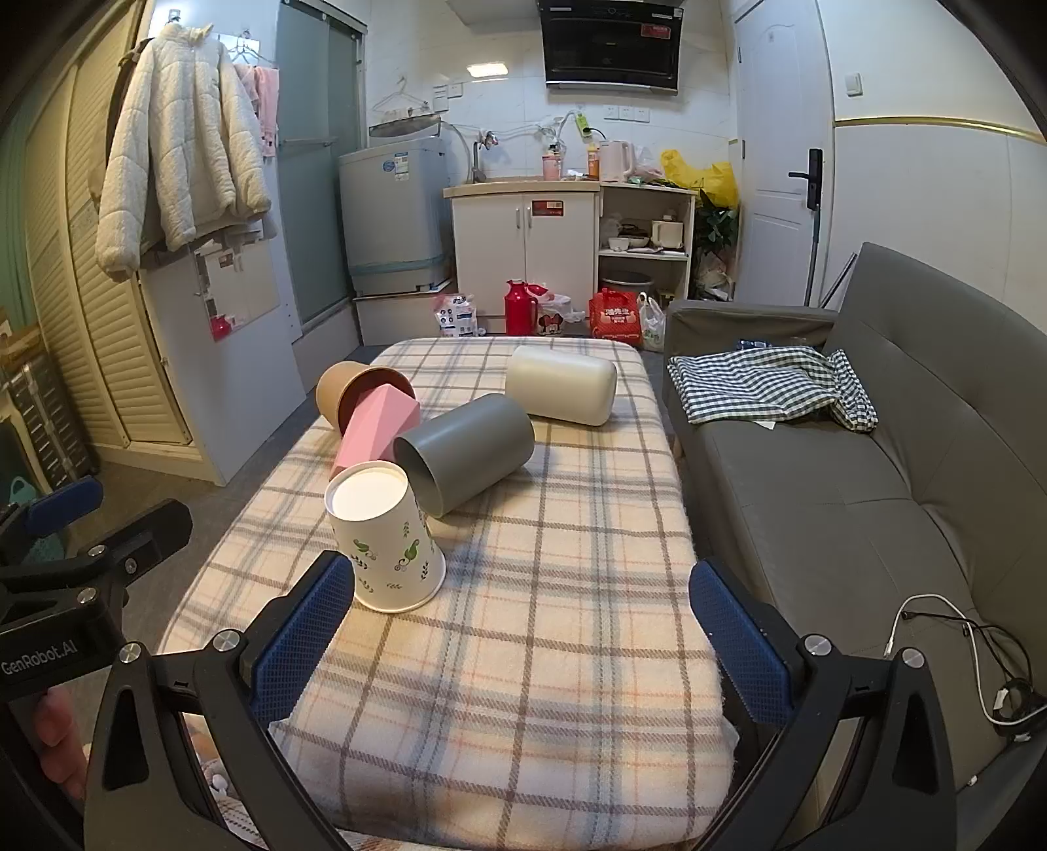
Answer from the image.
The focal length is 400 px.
If I exchange the positions of the brown cup at column 357, row 385 and the cream cup at column 563, row 385, which way does the brown cup at column 357, row 385 travel in this photo, right or left?
=> right
Which side of the pink faceted cup at column 373, row 425 is the inner side, facing the cream cup at column 563, row 385, in the image, left or right?
=> right
Which side should I shove the brown cup at column 357, row 385 from, left or right, so it slides out of the frame across the closer side edge?
=> right
